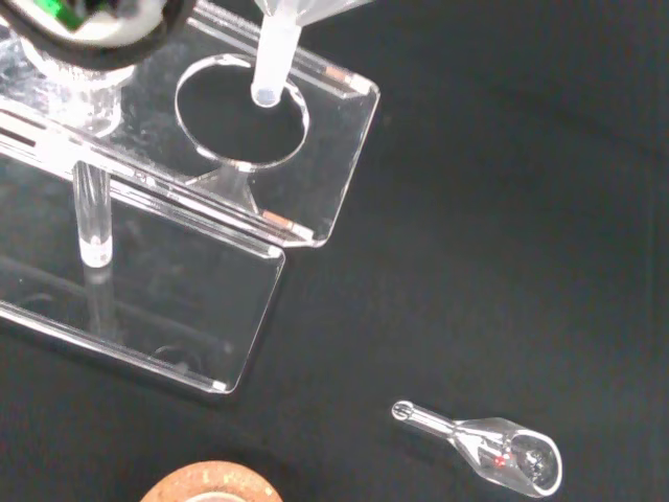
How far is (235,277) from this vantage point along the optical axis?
386 mm

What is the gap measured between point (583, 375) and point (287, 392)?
0.20 meters

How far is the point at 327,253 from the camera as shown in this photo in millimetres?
412

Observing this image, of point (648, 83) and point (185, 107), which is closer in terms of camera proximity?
point (185, 107)

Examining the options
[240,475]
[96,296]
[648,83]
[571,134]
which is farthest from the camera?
[648,83]

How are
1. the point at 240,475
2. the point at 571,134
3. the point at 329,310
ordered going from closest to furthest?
the point at 240,475 < the point at 329,310 < the point at 571,134

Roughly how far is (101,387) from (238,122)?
188 millimetres

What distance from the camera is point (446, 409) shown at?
391 mm

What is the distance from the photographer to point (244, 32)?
23.7 cm

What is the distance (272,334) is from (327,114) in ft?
0.59

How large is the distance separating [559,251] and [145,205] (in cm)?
29.1

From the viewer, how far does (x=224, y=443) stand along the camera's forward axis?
0.34 m

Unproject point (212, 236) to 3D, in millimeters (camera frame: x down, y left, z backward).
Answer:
(-9, 77, -393)

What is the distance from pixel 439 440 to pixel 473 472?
0.03 metres

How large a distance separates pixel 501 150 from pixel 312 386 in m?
0.24

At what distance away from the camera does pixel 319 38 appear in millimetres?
486

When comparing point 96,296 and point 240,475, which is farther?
point 96,296

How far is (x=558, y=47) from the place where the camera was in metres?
0.56

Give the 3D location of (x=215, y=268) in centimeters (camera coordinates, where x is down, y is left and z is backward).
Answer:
(1.0, 7.3, -38.5)

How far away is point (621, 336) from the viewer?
0.45m

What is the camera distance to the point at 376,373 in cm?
38.8

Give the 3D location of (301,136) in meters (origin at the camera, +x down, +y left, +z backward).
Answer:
(-0.041, 0.013, -0.226)
